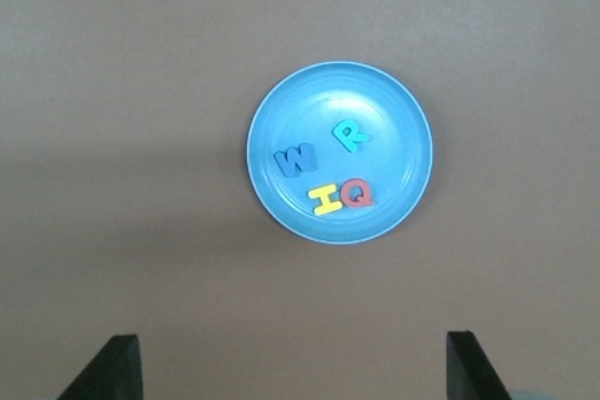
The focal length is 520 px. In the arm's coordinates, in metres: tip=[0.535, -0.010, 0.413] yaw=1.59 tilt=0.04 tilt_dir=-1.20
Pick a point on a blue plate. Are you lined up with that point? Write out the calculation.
Blue plate: at (340, 152)
Going straight down, the gripper lands at: (330, 156)
Error right in the picture ≈ 0.010 m
Error up in the picture ≈ 0.005 m
Picture right, in the arm's axes = (cos(yaw), sin(yaw)) = (cos(1.59), sin(1.59)) = (-0.019, 1.000)
Picture up, in the arm's axes = (-sin(yaw), cos(yaw)) = (-1.000, -0.019)
Move = error right × picture right + error up × picture up = 0.010 × (-0.019, 1.000) + 0.005 × (-1.000, -0.019) = (-0.005, 0.010) m
Goal = tip + move = (0.535, -0.010) + (-0.005, 0.010) = (0.530, 0.000) m
Distance to move = √((-0.005)² + 0.010²) = 0.011 m
Lined up (within 0.02 m)? 0.011 < 0.02, so yes
